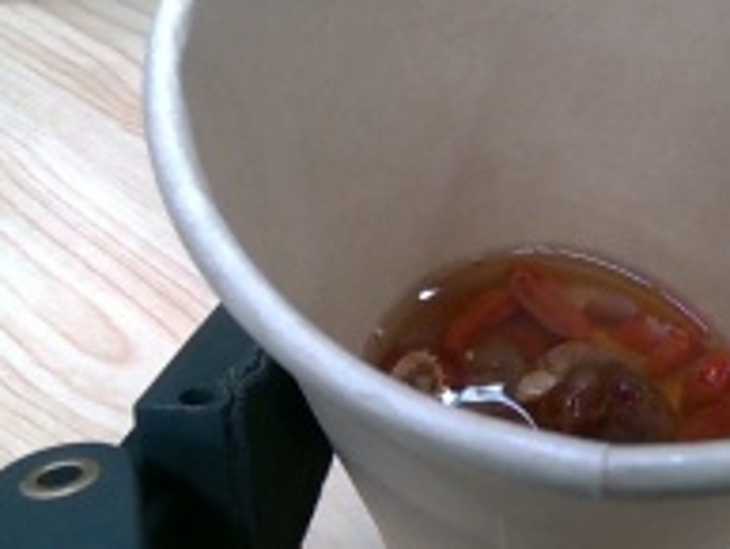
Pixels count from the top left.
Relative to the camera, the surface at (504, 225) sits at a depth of 13.5 cm.
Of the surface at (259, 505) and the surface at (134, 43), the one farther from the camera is the surface at (134, 43).
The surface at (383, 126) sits 9.9 cm from the camera.
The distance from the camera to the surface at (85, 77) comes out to 23.6 cm.
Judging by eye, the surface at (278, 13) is 8.0 cm from the camera.
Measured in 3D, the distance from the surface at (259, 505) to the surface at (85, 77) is 18.7 cm.
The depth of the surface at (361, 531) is 15.1 cm.
